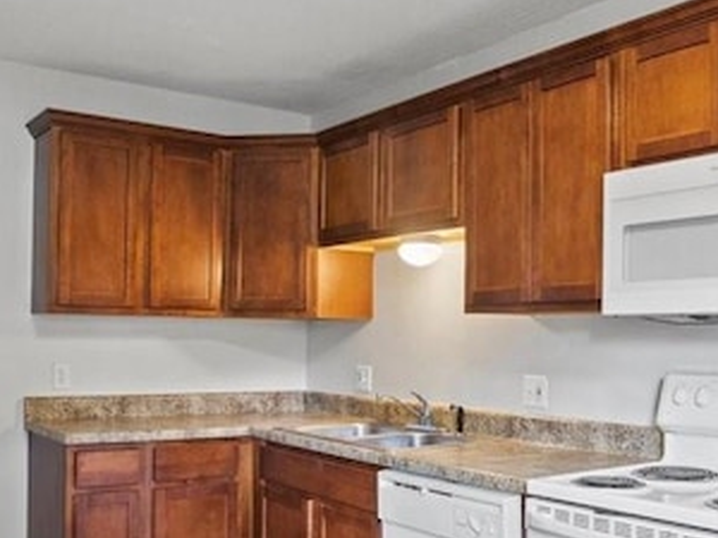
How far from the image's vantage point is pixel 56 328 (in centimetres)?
413

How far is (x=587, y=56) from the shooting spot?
2.82m

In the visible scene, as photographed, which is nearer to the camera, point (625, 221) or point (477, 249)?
point (625, 221)

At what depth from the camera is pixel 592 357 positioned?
3149 mm

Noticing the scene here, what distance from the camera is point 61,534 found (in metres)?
3.51

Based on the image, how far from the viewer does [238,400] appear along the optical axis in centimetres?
458

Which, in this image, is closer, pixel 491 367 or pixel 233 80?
pixel 491 367

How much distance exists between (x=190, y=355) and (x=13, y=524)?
1.09 meters

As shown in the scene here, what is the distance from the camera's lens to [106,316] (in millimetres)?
4154

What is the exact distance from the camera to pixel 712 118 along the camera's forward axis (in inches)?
95.6

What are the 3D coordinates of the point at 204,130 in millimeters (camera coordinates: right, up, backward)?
(-758, 679, -4628)

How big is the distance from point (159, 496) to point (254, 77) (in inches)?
75.2

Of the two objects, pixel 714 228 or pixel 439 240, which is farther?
pixel 439 240

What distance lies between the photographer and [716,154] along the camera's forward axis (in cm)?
239

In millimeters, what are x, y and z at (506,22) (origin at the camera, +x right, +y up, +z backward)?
(559, 921, -3464)

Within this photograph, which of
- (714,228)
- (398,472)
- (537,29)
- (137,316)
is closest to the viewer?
(714,228)

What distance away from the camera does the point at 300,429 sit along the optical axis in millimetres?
3712

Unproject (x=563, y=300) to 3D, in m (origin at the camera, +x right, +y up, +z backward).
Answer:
(0.66, -0.10, -2.87)

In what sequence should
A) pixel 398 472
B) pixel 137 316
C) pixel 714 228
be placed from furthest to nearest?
pixel 137 316, pixel 398 472, pixel 714 228

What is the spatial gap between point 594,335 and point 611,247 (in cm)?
60

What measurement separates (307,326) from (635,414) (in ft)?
7.26

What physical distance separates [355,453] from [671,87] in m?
1.58

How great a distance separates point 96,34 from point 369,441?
1931 millimetres
